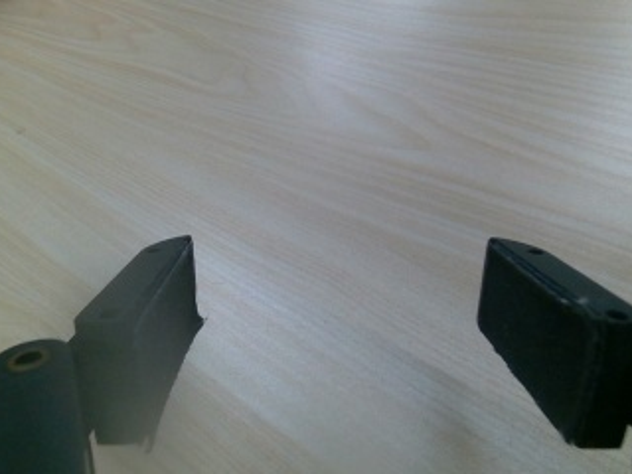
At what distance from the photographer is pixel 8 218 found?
0.198 metres

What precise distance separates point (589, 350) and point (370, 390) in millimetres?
79

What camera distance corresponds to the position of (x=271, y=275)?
165 mm

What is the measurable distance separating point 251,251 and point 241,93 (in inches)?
4.18

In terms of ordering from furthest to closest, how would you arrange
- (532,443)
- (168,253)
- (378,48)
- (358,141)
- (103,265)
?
(378,48) → (358,141) → (103,265) → (532,443) → (168,253)

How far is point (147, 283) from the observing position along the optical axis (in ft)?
0.253

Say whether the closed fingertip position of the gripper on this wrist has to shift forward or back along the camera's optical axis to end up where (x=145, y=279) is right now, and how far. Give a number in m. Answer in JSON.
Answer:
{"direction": "back", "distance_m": 0.034}

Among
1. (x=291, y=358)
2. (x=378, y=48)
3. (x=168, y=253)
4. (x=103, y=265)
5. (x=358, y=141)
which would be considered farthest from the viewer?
(x=378, y=48)

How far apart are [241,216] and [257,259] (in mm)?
24

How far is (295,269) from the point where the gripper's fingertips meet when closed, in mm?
54

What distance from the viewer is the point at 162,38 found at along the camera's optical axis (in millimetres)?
280

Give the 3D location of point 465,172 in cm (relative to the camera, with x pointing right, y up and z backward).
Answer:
(6.3, 2.7, -18.4)

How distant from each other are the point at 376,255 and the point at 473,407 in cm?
6.1

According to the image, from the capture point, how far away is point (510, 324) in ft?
0.291

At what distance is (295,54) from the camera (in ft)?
0.820

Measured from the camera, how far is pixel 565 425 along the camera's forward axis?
7.4 cm

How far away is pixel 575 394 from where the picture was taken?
0.071 m

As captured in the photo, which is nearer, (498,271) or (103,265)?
(498,271)

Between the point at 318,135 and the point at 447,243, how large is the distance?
0.083m

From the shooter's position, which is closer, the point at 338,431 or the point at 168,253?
the point at 168,253

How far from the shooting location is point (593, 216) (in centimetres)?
16.5

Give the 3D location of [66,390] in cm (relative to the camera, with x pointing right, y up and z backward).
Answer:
(-3.3, -2.0, -5.6)

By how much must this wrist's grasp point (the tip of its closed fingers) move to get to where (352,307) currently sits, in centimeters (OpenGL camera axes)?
(0.8, -1.8, -4.1)

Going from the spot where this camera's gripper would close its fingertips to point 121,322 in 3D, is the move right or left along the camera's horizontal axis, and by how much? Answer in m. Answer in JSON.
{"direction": "left", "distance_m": 0.035}

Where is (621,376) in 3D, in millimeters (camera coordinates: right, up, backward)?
(47, -22, -68)

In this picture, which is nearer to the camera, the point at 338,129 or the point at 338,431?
the point at 338,431

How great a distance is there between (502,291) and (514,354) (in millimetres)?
13
